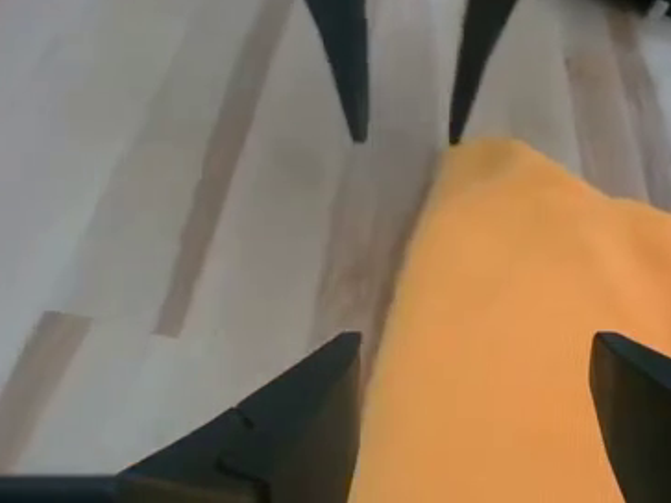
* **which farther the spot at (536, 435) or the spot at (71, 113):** the spot at (71, 113)
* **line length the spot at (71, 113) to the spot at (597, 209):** 10 in
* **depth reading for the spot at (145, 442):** 8 in
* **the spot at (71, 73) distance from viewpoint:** 11 in
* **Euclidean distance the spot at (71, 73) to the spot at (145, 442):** 7 in
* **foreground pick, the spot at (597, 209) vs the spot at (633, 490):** the spot at (633, 490)
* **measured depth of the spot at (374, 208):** 11 in
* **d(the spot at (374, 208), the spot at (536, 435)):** 5 in
